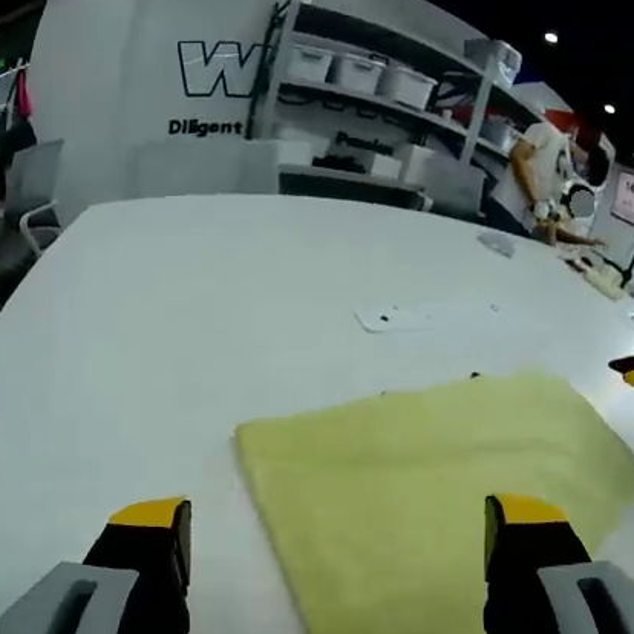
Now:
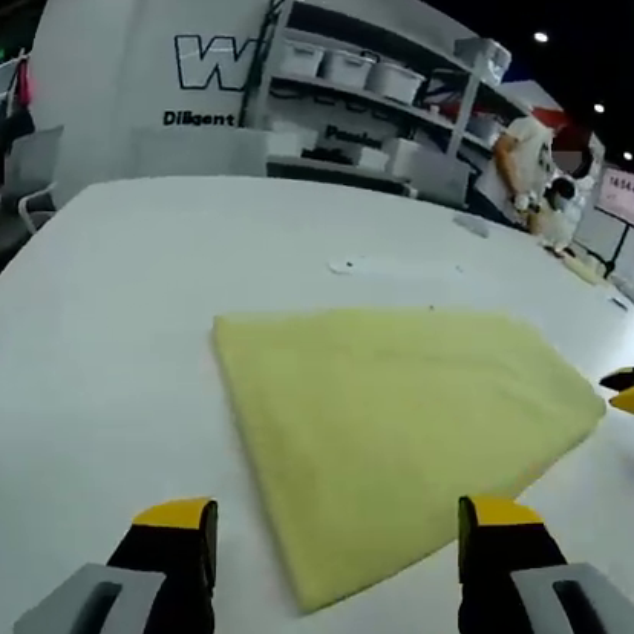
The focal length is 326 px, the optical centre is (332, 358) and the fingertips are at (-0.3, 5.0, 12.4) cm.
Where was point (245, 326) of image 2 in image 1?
[275, 433]
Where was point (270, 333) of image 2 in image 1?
[304, 442]
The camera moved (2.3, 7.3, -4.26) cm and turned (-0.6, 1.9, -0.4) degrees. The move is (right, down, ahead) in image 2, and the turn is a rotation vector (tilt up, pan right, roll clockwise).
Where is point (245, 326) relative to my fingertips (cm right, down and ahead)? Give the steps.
In image 1: (275, 433)
Lens distortion: small
Corrected for the turn = (275, 433) rotated by (0.6, -1.9, 0.4) degrees = (263, 429)
Parallax in y = 429 - 326 = 103 px
Pixels from centre = 429 - 358 = 71 px
Depth = (focal length · move down - pixels from centre · move ahead) / parallax = (326 · 7.3 - 71 · (-4.26)) / 103 = (2379.8 - (-302.46)) / 103 = 2682.26 / 103 = 26.0 cm
Right of the camera ≈ -7.1 cm
Down from the camera ≈ -2.6 cm
From the fingertips = (right, down, depth) - fingertips = (-7.1, -2.6, 26.0) - (-0.3, 5.0, 12.4) = (-6.8, -7.6, 13.6) cm
Between the fingers? no
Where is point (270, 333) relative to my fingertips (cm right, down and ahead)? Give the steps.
In image 1: (304, 442)
Lens distortion: small
Corrected for the turn = (304, 442) rotated by (0.6, -1.9, 0.4) degrees = (293, 438)
Parallax in y = 438 - 333 = 105 px
Pixels from centre = 438 - 358 = 80 px
Depth = (focal length · move down - pixels from centre · move ahead) / parallax = (326 · 7.3 - 80 · (-4.26)) / 105 = (2379.8 - (-340.8)) / 105 = 2720.6 / 105 = 25.9 cm
Right of the camera = (x - centre x) · depth / focal length = (270 - 332) · 25.9 / 326 = -4.9 cm
Down from the camera = (y - centre y) · depth / focal length = (333 - 358) · 25.9 / 326 = -2.0 cm
From the fingertips = (right, down, depth) - fingertips = (-4.9, -2.0, 25.9) - (-0.3, 5.0, 12.4) = (-4.6, -7.0, 13.5) cm
Between the fingers? no
